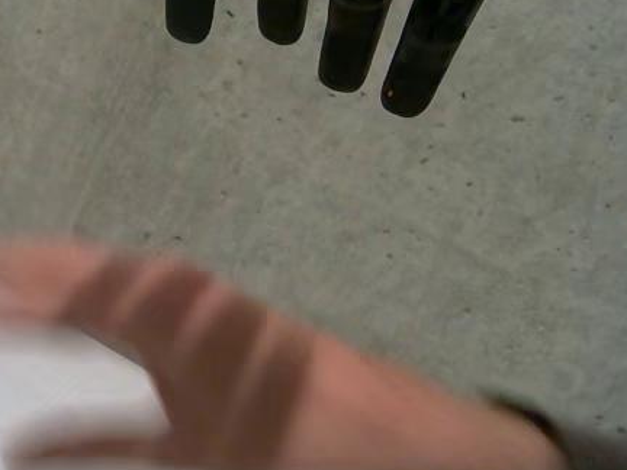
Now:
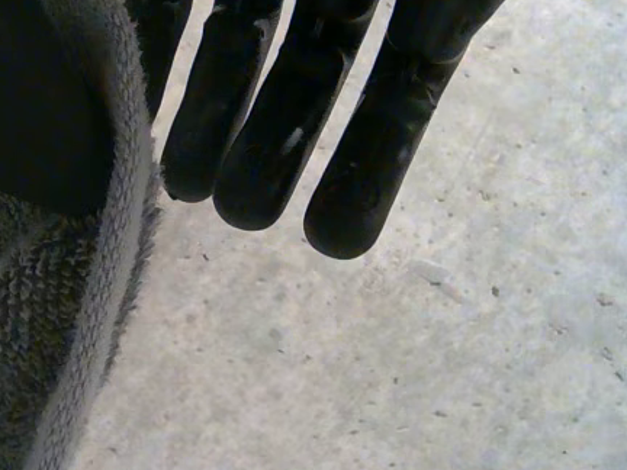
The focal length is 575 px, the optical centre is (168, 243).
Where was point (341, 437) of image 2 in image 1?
[411, 168]
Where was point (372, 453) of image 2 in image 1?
[446, 177]
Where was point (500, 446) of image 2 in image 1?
[588, 136]
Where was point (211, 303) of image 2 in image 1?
[246, 63]
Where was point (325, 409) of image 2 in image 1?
[390, 143]
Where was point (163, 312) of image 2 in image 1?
[197, 86]
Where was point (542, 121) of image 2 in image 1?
out of view
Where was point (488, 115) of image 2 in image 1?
out of view
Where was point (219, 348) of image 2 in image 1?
[265, 109]
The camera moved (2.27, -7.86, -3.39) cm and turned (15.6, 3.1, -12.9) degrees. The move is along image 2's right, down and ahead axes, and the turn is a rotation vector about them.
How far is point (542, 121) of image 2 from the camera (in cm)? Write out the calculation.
In image 1: out of view, so can't triangulate
Estimated depth ≈ 66.7 cm
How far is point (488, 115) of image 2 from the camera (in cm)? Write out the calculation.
In image 1: out of view, so can't triangulate
Estimated depth ≈ 68.1 cm
